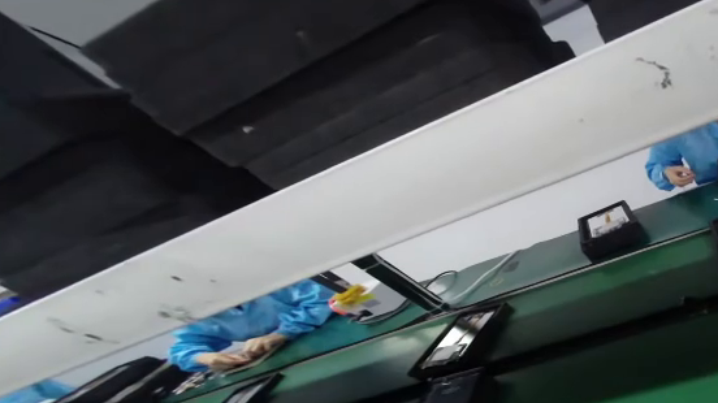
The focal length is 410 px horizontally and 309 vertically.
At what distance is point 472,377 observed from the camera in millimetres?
731

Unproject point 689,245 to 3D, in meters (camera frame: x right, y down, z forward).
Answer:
(0.546, 0.057, 0.697)

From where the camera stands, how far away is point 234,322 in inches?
82.13

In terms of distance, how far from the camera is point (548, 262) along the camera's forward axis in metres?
1.078

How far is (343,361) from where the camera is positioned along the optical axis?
1431 millimetres

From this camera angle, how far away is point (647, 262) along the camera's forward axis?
0.759 meters

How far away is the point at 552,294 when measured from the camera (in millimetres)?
892

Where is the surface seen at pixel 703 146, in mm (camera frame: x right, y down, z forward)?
(762, -283, 965)

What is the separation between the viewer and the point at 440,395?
0.757 meters

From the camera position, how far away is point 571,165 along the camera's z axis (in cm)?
19.6

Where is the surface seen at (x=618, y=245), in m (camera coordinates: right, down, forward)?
(0.477, 0.076, 0.885)

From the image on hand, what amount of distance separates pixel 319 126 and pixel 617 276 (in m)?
0.710

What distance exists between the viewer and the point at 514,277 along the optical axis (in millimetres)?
1118
